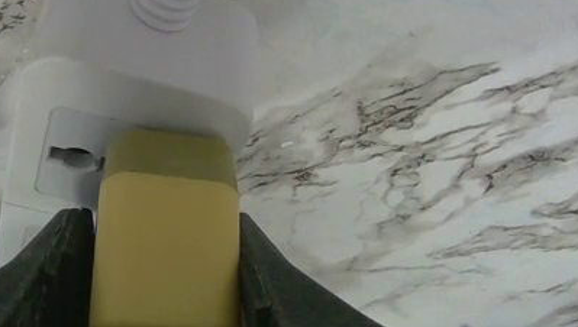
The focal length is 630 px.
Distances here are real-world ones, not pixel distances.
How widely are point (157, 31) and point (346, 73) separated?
0.068 meters

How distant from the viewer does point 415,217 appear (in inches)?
9.41

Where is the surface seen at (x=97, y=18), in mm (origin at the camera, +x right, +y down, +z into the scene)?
(-38, -29, 121)

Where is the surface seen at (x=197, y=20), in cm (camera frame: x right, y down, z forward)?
(-1.9, -3.0, 13.2)

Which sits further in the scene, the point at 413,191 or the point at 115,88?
the point at 413,191

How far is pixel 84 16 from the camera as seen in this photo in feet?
0.393

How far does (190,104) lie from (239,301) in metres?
0.040

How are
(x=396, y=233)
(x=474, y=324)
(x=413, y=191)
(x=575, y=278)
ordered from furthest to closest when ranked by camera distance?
(x=474, y=324) → (x=575, y=278) → (x=396, y=233) → (x=413, y=191)

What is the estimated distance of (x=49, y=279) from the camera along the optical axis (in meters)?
0.096

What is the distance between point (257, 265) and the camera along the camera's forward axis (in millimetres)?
107

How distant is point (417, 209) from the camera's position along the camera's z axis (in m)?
0.236

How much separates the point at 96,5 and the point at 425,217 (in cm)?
15.5

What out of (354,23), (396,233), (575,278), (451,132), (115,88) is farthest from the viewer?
(575,278)

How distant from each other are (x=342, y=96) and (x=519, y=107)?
0.054m

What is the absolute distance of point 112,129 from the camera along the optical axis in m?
0.129

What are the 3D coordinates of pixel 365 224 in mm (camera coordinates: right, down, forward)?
(27, 23, 240)

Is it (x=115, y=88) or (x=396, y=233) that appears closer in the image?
(x=115, y=88)

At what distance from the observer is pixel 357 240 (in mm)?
248

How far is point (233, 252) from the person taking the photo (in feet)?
0.391

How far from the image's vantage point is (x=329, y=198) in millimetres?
225

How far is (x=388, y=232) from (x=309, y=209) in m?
0.036

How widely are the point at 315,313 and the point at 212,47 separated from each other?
0.064 metres

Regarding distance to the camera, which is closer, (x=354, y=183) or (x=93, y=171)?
(x=93, y=171)
